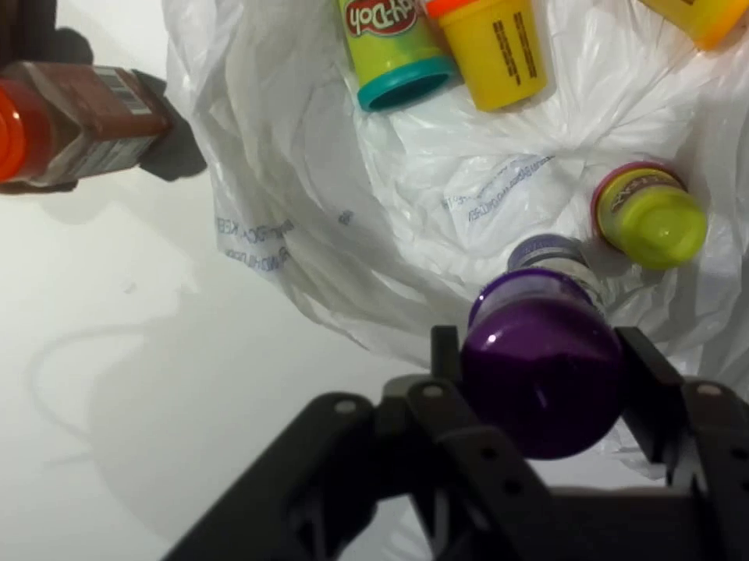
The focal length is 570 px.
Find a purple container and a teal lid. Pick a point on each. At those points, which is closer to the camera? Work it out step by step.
Purple container: pixel (543, 361), depth ≈ 14.3 cm
Teal lid: pixel (418, 79), depth ≈ 28.4 cm
Depths: 14.3 < 28.4
Closer to the camera: purple container
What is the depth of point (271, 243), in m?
0.240
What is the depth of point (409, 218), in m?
0.323
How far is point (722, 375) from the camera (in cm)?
27.6
